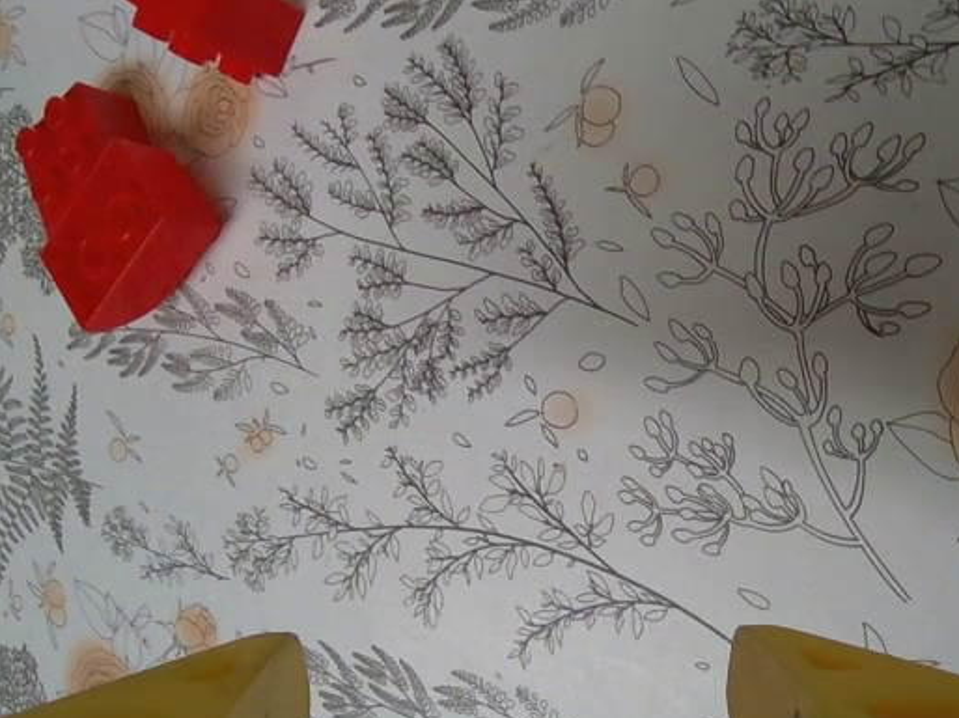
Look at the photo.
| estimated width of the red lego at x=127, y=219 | 4 cm |
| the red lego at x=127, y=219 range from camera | 20 cm |
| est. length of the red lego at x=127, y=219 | 7 cm |
